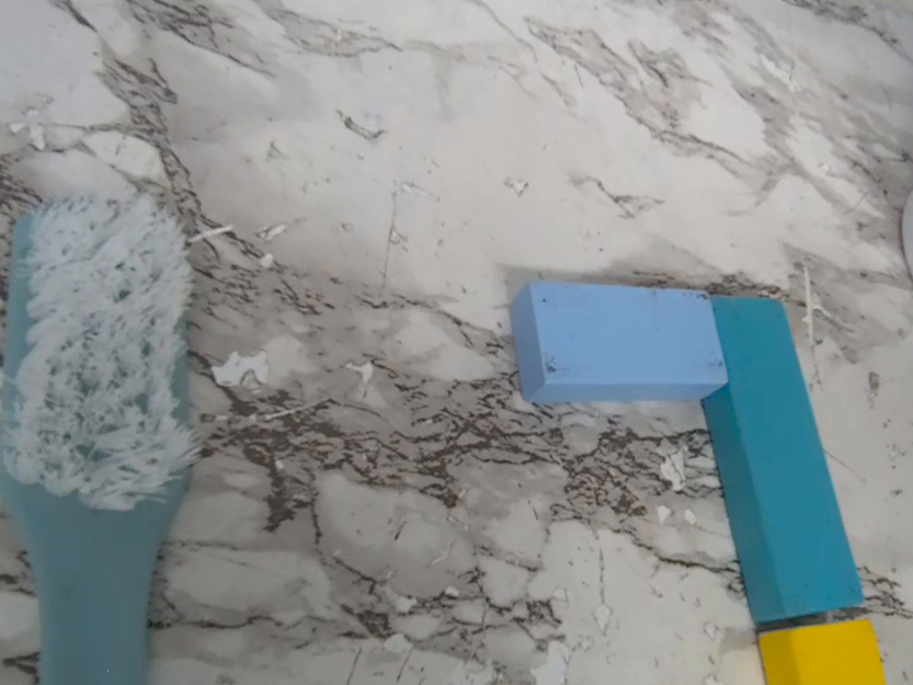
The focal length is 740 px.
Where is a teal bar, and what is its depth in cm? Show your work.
Position in the image: (783, 515)
Edges: (737, 298), (809, 616)
Size in pixels = √((809 - 737)² + (616 - 298)²) = 326 px
Real size ≈ 8.9 cm
Depth = focal length · real size / size in pixels = 740 · 8.9 / 326 = 20.2 cm
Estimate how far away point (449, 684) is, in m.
0.173
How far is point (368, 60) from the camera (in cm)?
22.4
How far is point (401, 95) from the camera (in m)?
0.224
